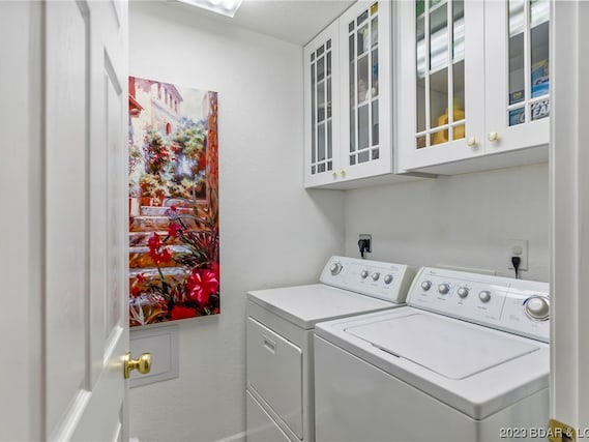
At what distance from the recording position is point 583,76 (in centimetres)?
48

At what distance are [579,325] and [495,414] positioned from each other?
1.25ft

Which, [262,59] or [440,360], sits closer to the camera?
[440,360]

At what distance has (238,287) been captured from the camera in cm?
194

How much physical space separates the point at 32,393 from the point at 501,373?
99 centimetres

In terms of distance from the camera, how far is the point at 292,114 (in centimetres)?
212

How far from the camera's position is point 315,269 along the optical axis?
2.18 meters

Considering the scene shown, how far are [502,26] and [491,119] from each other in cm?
30

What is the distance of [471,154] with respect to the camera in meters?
1.17

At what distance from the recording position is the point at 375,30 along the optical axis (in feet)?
5.16

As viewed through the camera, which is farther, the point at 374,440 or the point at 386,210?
the point at 386,210

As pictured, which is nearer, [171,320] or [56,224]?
[56,224]

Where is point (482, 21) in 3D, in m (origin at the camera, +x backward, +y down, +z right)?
(-1.12, -0.70, 0.66)

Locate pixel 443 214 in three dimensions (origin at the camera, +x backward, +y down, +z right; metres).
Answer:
(-1.62, -0.03, 0.76)

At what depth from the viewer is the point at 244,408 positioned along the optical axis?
6.33 ft

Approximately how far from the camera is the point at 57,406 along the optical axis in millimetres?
452

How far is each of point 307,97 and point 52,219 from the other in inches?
74.7

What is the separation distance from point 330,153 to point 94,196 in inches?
56.8

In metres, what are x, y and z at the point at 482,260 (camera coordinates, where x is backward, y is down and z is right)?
(-1.45, 0.18, 0.86)

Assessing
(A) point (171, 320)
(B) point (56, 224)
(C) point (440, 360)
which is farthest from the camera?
(A) point (171, 320)

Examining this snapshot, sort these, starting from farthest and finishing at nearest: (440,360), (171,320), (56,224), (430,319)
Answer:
(171,320), (430,319), (440,360), (56,224)

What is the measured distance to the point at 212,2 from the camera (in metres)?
1.70

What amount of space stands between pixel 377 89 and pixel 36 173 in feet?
4.87
